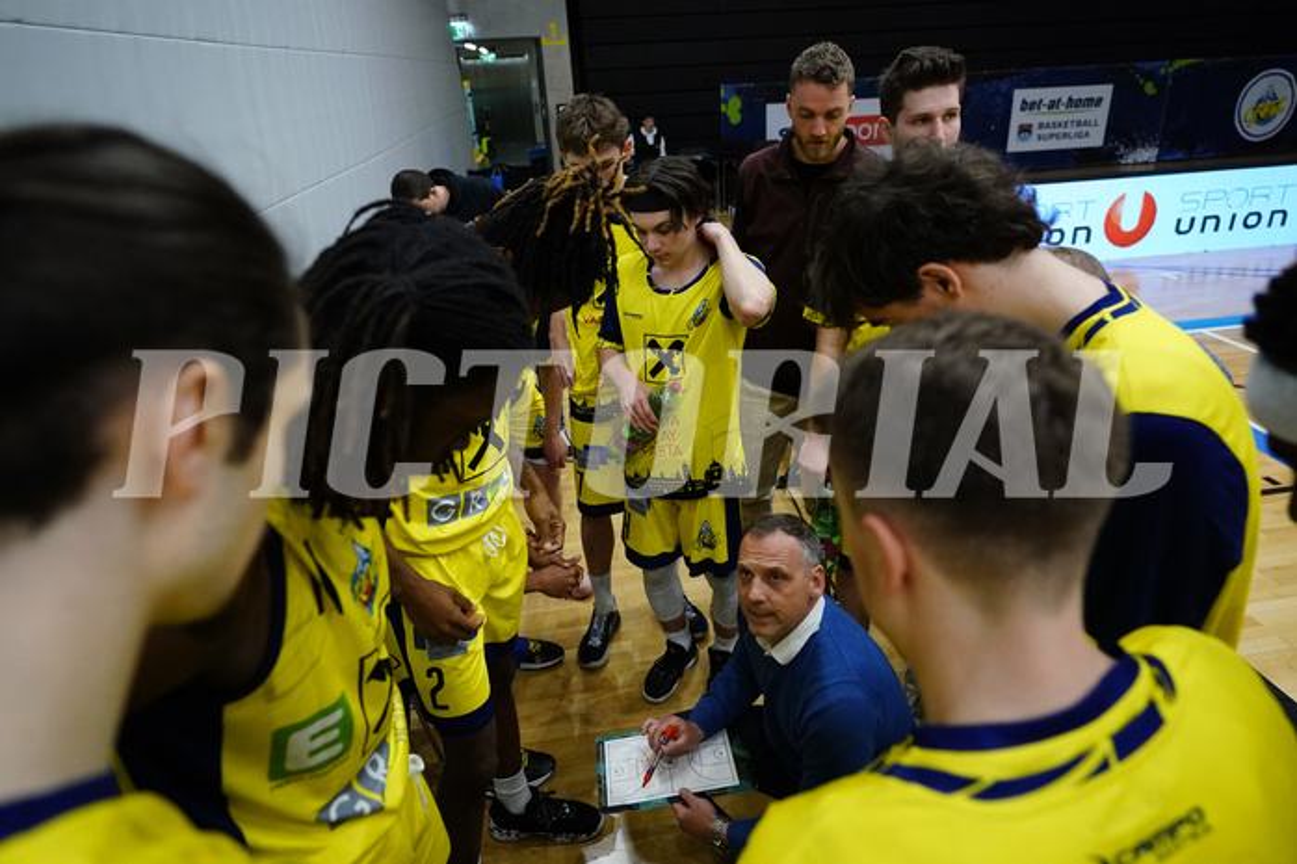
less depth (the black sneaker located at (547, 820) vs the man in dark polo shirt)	black sneaker
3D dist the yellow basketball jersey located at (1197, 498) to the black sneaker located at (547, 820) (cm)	170
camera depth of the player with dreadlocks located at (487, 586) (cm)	198
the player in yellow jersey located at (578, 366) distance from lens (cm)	307
